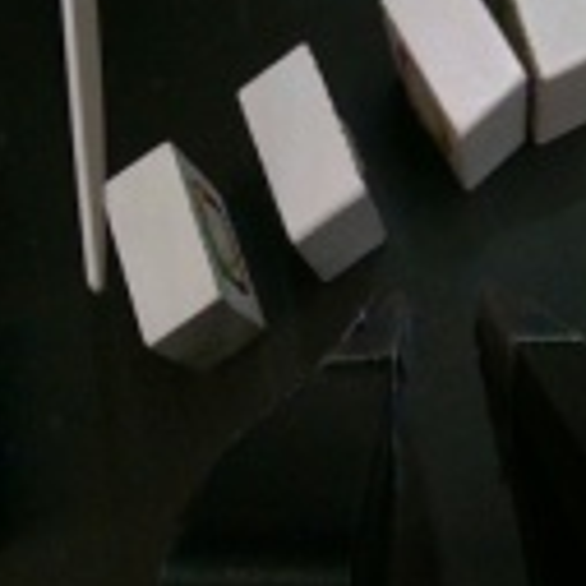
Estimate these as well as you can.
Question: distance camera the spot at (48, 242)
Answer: Around 31.4 cm

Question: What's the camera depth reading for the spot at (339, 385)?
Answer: Around 10.6 cm

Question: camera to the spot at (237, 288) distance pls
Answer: Around 25.6 cm

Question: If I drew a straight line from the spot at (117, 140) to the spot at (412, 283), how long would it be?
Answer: Around 13.3 cm

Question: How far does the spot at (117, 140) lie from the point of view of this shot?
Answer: Around 31.1 cm

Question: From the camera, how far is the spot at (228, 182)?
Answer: Around 29.2 cm

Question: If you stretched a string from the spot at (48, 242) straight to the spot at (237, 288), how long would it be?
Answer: Around 10.1 cm

